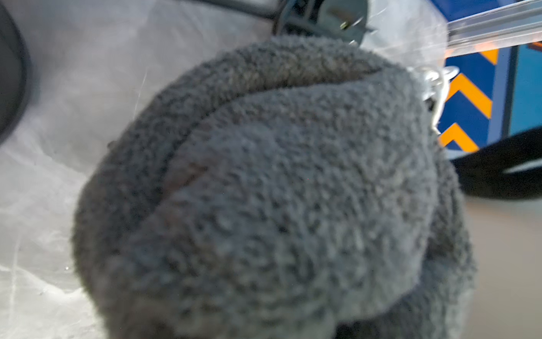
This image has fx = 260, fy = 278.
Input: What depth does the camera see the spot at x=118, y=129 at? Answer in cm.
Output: It's roughly 13.9 centimeters from the lens.
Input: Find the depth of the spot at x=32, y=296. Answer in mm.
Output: 128 millimeters.
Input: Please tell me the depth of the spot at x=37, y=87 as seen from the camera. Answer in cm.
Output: 11.9 centimeters, roughly.
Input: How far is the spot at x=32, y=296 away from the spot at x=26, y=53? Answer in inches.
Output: About 4.1 inches, straight-line.
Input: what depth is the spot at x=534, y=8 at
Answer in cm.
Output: It's 34.1 centimeters away.
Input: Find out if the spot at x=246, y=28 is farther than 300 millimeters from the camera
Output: no
